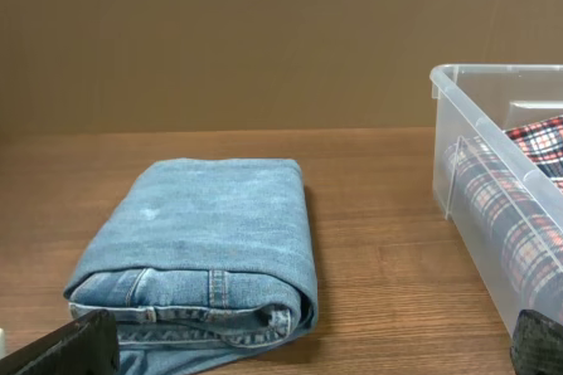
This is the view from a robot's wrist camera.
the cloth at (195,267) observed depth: 281 mm
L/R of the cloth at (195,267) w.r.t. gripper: left
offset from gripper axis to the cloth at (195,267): left 84 mm; down 101 mm
